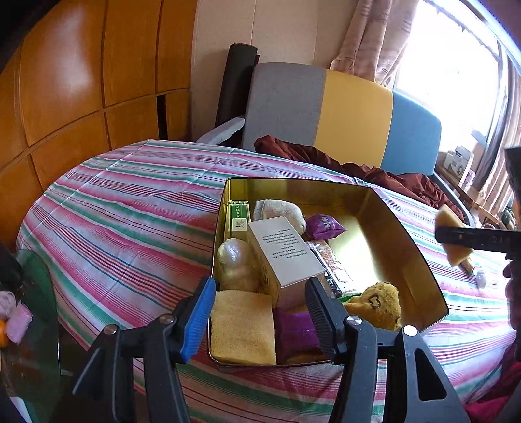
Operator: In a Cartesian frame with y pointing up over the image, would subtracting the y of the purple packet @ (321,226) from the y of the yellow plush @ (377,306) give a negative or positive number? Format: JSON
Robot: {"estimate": "negative"}
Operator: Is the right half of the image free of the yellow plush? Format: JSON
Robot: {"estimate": "no"}
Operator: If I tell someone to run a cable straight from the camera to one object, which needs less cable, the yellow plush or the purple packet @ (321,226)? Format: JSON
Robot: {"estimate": "the yellow plush"}
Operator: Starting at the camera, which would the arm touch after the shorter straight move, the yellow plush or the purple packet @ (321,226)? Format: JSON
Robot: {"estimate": "the yellow plush"}
